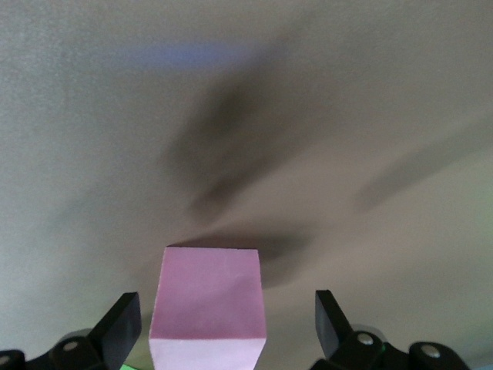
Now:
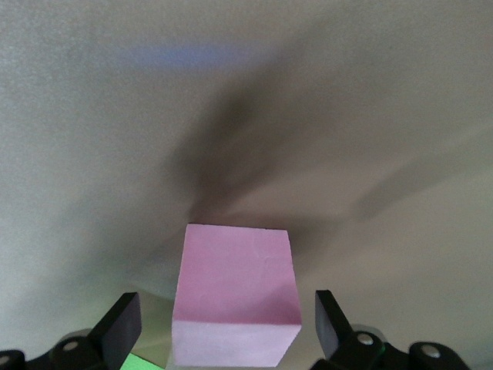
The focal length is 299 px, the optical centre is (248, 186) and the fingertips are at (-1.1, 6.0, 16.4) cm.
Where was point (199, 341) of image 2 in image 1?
[175, 356]
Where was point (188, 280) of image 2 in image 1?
[164, 300]
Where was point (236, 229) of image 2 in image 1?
[211, 250]
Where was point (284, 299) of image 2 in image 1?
[251, 315]
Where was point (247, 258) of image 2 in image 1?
[219, 278]
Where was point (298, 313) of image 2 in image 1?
[263, 327]
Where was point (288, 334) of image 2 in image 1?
[255, 346]
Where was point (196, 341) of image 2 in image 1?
[172, 356]
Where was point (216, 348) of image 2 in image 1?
[192, 361]
